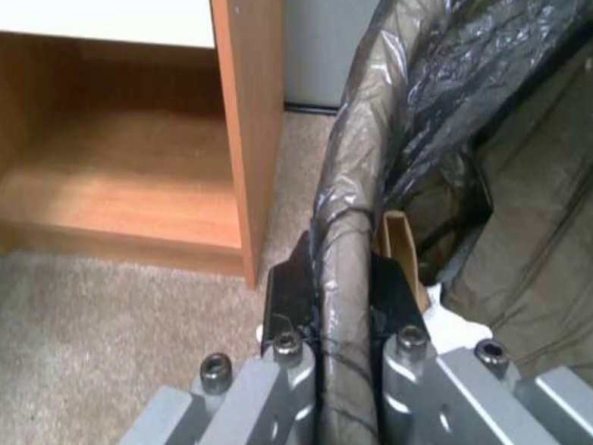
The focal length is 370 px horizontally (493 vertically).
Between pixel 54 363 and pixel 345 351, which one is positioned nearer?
pixel 345 351

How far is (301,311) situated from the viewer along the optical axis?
4.43 inches

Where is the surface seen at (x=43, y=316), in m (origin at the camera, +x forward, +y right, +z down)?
(0.536, -0.365, 0.102)

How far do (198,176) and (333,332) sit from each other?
50.7cm

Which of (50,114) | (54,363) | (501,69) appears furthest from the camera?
(50,114)

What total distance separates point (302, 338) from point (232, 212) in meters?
0.45

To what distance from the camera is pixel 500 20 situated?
0.495ft

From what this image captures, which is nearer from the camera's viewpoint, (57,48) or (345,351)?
(345,351)

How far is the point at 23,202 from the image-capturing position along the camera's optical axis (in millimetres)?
543

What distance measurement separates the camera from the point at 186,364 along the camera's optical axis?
0.51m

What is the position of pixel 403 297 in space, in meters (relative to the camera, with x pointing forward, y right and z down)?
(0.116, 0.033, 0.017)

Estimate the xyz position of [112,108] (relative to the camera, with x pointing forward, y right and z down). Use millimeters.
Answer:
(652, -318, -148)

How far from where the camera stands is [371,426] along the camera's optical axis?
93 mm

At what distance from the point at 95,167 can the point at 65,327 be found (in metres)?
0.19

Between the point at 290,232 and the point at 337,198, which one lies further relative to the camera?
the point at 290,232

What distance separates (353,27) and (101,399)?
54.5cm

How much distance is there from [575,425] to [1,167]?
707mm

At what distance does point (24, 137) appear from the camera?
599 mm

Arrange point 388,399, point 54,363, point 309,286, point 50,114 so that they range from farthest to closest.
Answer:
point 50,114 > point 54,363 > point 309,286 > point 388,399

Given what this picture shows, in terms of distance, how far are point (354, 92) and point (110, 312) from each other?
523 mm

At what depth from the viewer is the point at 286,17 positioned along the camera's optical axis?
60.7cm

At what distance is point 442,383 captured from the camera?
8.3 centimetres

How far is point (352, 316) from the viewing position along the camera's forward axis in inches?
4.06
